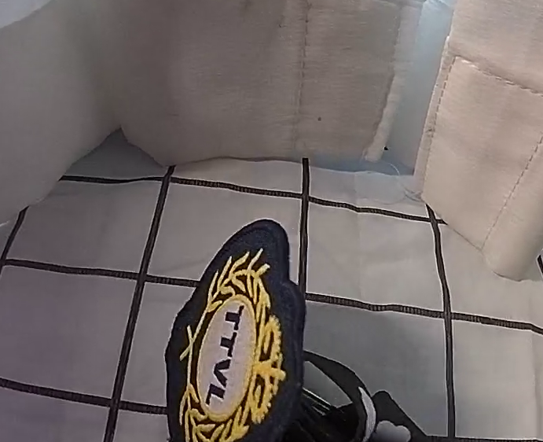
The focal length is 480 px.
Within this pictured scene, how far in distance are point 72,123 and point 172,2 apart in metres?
0.054

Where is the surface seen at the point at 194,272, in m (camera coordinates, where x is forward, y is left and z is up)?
(0.142, 0.023, -0.015)

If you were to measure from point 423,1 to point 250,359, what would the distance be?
10.8cm

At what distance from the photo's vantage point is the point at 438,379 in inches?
5.11

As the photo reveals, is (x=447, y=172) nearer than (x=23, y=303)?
No

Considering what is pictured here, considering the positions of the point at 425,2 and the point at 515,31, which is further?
the point at 425,2

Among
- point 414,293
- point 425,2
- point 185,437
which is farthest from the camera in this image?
point 414,293

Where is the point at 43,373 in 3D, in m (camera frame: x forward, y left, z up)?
(0.116, 0.062, -0.039)

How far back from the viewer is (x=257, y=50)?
13.7 centimetres

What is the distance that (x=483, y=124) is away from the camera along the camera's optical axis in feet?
0.415

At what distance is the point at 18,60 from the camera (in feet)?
0.379

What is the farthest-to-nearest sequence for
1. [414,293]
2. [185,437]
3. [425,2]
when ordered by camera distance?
[414,293]
[425,2]
[185,437]

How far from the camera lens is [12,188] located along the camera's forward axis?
14.1 centimetres

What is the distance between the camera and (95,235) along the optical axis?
14.6 centimetres

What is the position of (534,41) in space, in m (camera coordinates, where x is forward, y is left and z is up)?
(0.100, -0.064, 0.047)

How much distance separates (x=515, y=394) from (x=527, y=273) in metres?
0.047

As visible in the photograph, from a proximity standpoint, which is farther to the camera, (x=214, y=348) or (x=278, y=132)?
(x=278, y=132)

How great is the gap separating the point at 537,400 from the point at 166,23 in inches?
6.20

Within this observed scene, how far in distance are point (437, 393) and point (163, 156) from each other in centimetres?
11.8

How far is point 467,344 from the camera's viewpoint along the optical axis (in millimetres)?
138

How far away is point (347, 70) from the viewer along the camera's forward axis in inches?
5.66

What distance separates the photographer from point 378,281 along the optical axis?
148 millimetres

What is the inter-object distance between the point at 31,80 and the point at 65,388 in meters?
0.088
